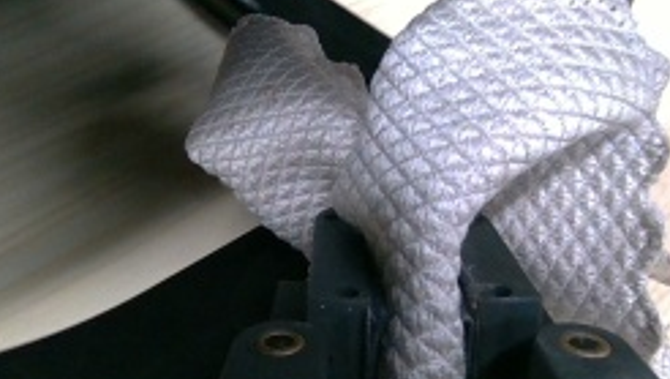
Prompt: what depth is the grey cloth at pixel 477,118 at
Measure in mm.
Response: 86 mm

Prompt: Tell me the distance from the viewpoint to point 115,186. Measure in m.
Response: 0.163 m

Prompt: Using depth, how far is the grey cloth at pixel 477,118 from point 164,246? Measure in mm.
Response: 93 mm

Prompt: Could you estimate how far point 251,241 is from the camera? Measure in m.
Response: 0.140 m

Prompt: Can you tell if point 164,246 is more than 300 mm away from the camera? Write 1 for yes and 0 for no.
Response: 0

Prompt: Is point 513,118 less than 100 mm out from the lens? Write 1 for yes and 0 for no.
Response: 1

